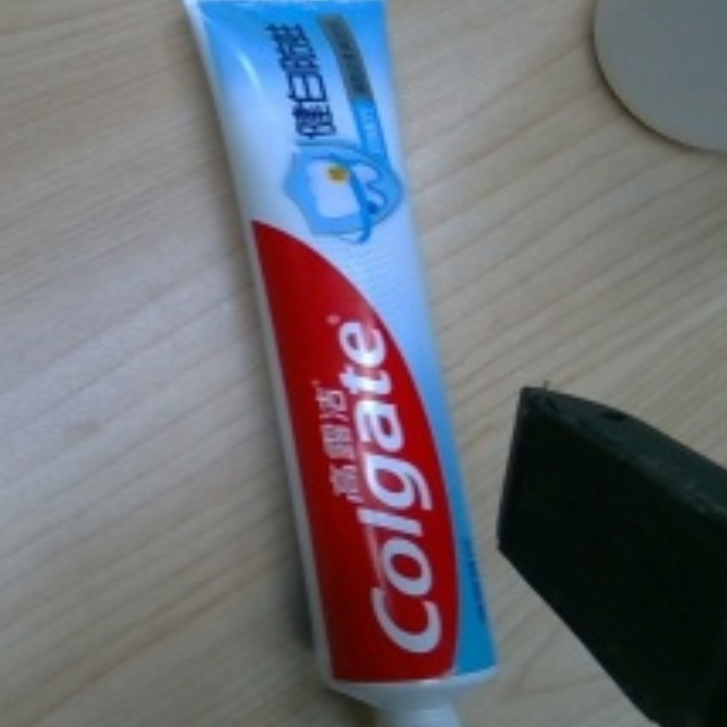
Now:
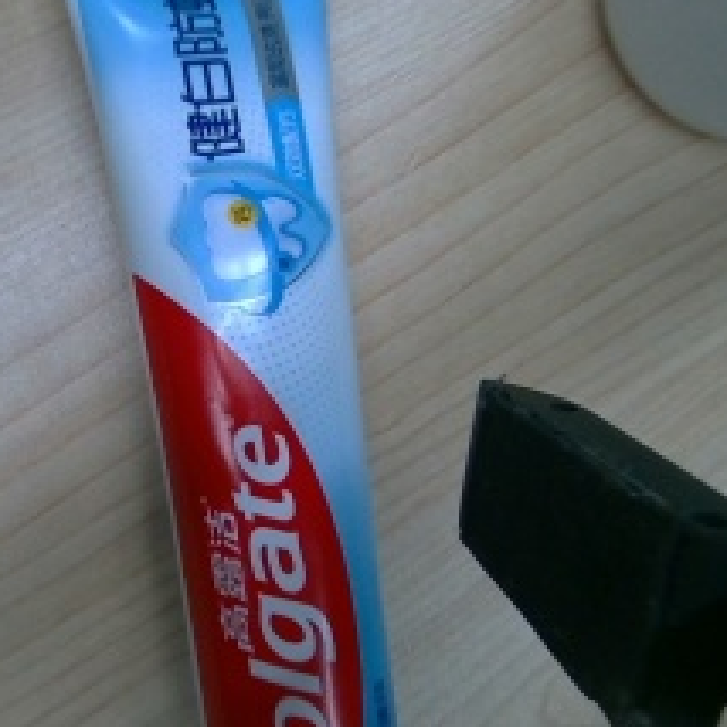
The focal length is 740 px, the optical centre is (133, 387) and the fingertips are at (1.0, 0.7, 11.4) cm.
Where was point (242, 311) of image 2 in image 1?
[341, 240]
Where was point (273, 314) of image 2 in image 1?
[365, 243]
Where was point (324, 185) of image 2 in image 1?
[396, 160]
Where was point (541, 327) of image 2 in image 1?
[572, 291]
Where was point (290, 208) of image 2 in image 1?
[373, 173]
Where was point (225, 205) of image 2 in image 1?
[324, 168]
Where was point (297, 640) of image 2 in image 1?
[398, 490]
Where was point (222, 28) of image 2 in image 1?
[314, 54]
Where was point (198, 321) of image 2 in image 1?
[307, 246]
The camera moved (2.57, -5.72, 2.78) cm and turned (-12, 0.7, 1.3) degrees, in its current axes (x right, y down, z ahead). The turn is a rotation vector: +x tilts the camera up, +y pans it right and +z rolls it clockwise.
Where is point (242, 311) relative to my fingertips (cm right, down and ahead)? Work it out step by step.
Match in image 1: (341, 240)
Lens distortion: small
Without the rotation = (341, 240) rotated by (12, -0.7, -1.3) degrees = (340, 65)
Shift in y = 65 − 311 = -246 px
Pixels from centre = 65 − 387 = -322 px
Depth = (focal length × move down − pixels from centre × move ahead) ÷ shift = (740 × (-5.72) − (-322) × 2.78) ÷ (-246) = (-4232.8 − (-895.16)) ÷ (-246) = -3337.64 ÷ (-246) = 13.6 cm
Right of the camera = (x − centre x) × depth ÷ focal length = (242 − 133) × 13.6 ÷ 740 = 2.0 cm
Down from the camera = (y − centre y) × depth ÷ focal length = (311 − 387) × 13.6 ÷ 740 = -1.4 cm
Offset = (right, down, depth) − fingertips = (2.0, -1.4, 13.6) − (1.0, 0.7, 11.4) = (1.0, -2.1, 2.2) cm
Is that point where the fingertips would close? no
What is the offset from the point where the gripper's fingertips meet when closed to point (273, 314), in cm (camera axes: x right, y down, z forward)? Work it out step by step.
Match in image 1: (365, 243)
Lens distortion: small
Without the rotation = (365, 243) rotated by (12, -0.7, -1.3) degrees = (365, 68)
Shift in y = 68 − 314 = -246 px
Pixels from centre = 68 − 387 = -319 px
Depth = (focal length × move down − pixels from centre × move ahead) ÷ shift = (740 × (-5.72) − (-319) × 2.78) ÷ (-246) = (-4232.8 − (-886.82)) ÷ (-246) = -3345.98 ÷ (-246) = 13.6 cm
Right of the camera = (x − centre x) × depth ÷ focal length = (273 − 133) × 13.6 ÷ 740 = 2.6 cm
Down from the camera = (y − centre y) × depth ÷ focal length = (314 − 387) × 13.6 ÷ 740 = -1.3 cm
Offset = (right, down, depth) − fingertips = (2.6, -1.3, 13.6) − (1.0, 0.7, 11.4) = (1.6, -2.0, 2.2) cm
Is that point where the fingertips would close? no
